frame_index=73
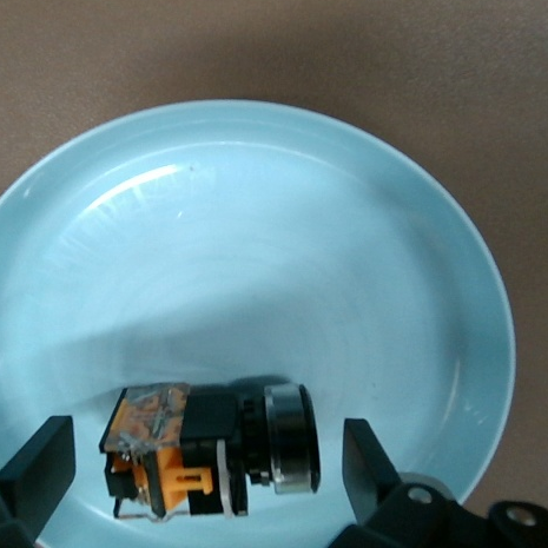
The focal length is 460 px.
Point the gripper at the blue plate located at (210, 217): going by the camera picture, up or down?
Needs to go up.
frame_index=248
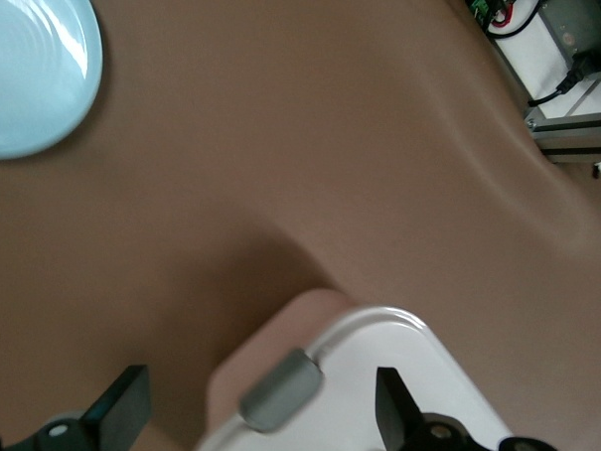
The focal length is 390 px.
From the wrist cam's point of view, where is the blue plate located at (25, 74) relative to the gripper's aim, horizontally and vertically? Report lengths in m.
The offset is 0.214 meters left and 0.191 meters up.
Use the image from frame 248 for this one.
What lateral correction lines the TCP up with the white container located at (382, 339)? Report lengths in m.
0.086 meters right, more or less.
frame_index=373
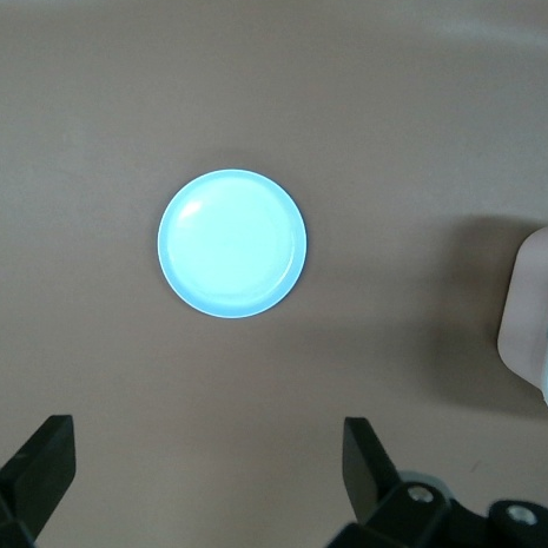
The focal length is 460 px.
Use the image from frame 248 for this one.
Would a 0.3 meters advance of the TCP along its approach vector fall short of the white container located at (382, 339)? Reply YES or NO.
NO
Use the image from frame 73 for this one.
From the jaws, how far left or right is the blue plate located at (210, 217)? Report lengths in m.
Approximately 0.002 meters right.
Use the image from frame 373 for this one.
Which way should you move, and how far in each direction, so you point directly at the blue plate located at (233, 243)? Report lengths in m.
About 0.005 meters right and 0.059 meters up.
